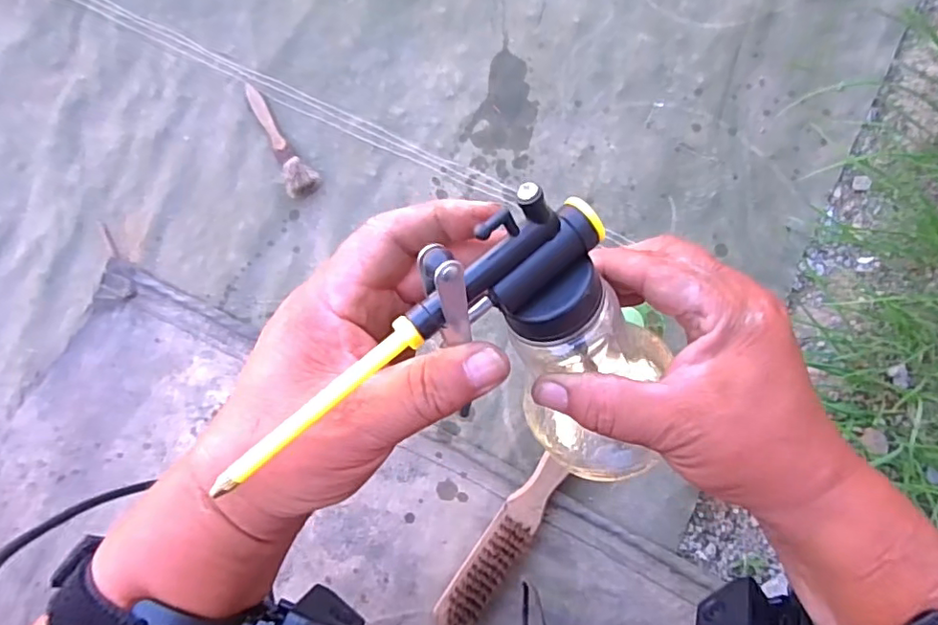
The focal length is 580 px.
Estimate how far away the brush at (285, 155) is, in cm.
69.2
